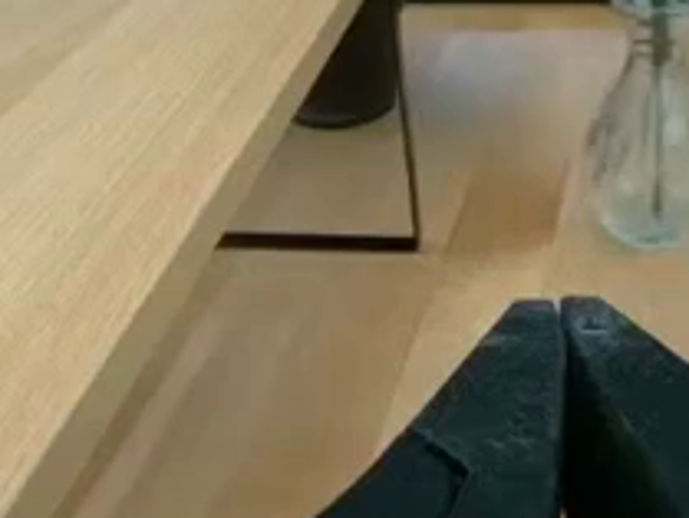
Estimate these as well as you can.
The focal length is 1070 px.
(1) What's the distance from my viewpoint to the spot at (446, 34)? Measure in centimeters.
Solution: 70.2 cm
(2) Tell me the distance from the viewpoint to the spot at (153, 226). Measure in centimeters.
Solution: 25.3 cm
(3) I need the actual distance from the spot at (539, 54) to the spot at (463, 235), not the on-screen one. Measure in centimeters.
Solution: 20.5 cm
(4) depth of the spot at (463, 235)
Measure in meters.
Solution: 0.502 m
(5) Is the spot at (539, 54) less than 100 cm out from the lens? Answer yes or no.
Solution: yes
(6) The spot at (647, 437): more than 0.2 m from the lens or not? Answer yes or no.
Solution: no
